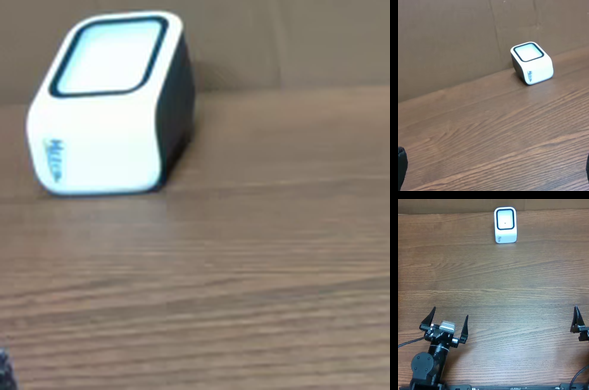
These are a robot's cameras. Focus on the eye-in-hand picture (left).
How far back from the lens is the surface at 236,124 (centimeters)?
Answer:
The depth is 61.3 cm.
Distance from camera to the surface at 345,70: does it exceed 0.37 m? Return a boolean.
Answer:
True
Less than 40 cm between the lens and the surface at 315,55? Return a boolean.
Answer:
False
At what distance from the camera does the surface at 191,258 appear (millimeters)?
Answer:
About 468 mm.
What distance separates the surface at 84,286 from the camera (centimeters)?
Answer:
It's 47.0 cm away.
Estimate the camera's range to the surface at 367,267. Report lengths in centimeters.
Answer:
It's roughly 42.0 cm from the lens.
